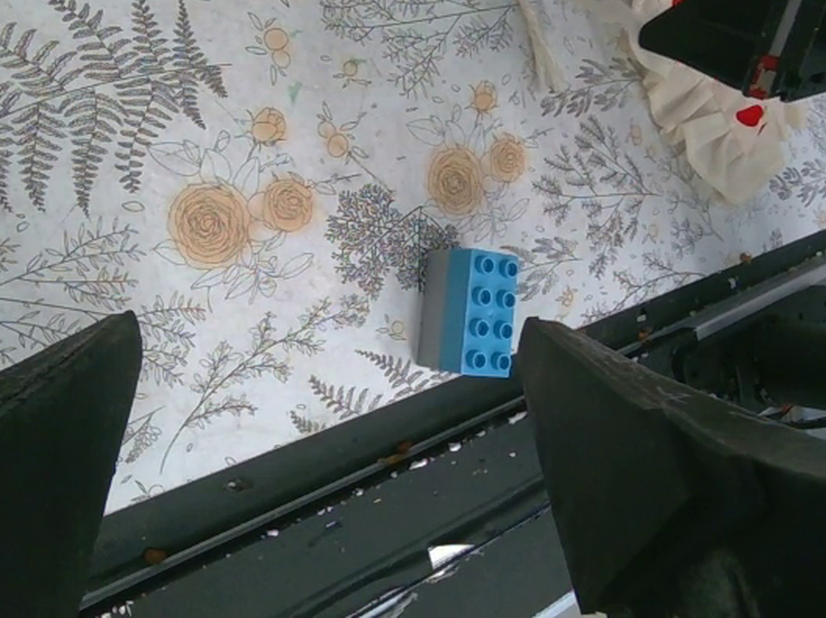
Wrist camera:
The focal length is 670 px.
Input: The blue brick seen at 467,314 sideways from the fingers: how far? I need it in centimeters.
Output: right: 6.6
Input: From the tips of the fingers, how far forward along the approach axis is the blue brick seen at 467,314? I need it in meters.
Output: 0.111
